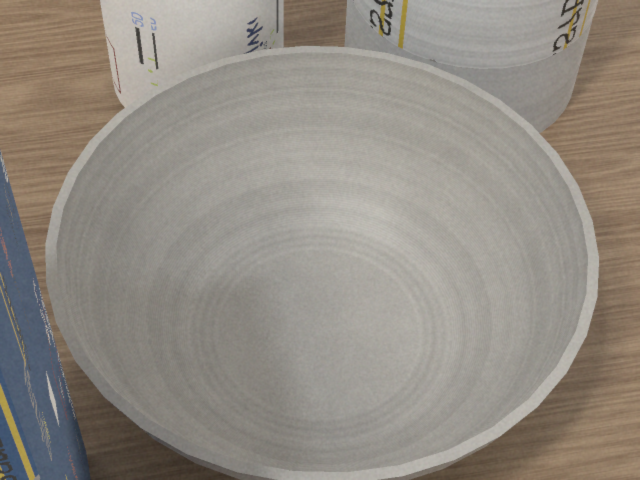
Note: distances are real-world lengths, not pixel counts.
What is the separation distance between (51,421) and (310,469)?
0.10 meters

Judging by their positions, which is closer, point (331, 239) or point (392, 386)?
point (392, 386)

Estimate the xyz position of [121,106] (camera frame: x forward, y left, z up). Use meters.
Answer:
(0.419, 0.073, 0.049)

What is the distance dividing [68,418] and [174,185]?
105 mm

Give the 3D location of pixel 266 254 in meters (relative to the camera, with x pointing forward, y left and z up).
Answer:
(0.373, 0.017, -0.005)

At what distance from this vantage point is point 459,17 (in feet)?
1.19

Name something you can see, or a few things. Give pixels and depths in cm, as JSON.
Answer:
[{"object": "bowl", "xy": [321, 265], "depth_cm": 37.1}]

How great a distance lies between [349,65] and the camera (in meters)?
0.36

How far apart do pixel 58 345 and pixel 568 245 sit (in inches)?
6.21

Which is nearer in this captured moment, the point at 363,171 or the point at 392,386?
the point at 392,386

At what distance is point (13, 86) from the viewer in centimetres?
42.4

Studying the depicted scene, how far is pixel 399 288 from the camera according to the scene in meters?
0.37

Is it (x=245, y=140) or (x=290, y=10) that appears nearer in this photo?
(x=245, y=140)

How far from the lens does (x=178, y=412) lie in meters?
0.32

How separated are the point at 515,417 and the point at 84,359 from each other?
10.9 cm

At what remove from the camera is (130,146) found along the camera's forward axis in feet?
1.14

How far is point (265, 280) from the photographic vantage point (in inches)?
14.43

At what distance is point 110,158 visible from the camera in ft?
1.12
